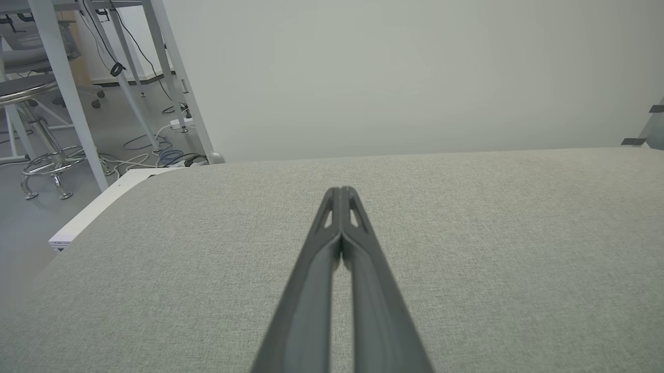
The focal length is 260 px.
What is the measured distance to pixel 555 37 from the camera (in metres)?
0.51

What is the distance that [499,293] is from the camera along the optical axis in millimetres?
230

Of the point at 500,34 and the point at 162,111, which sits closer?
the point at 500,34

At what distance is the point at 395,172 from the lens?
40.7 centimetres

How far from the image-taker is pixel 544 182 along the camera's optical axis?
36.6 centimetres

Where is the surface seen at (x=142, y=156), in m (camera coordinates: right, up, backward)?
(-0.997, 0.107, -1.309)

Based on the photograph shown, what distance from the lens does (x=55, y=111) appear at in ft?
6.01

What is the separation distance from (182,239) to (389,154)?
0.55 m

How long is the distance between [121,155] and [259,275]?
1535 millimetres

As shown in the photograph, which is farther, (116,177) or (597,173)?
(116,177)

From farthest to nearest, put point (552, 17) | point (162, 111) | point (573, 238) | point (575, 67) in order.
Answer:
point (162, 111) → point (575, 67) → point (552, 17) → point (573, 238)

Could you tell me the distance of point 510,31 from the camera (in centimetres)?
51.5

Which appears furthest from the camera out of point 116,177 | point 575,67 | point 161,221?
point 116,177

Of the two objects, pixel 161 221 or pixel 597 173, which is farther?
pixel 597 173

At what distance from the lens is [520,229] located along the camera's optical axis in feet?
0.95

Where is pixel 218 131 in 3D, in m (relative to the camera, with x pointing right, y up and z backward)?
(-0.321, 0.129, -0.716)

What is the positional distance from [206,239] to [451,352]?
0.28m

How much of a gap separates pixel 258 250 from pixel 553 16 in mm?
704

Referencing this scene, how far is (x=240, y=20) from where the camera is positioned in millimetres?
545

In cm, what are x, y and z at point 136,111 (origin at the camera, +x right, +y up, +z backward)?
(-97.1, 32.9, -123.3)

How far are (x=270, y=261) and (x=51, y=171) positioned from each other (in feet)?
4.52

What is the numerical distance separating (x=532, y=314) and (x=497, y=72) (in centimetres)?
54.1

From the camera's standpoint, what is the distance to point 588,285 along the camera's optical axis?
0.23 m
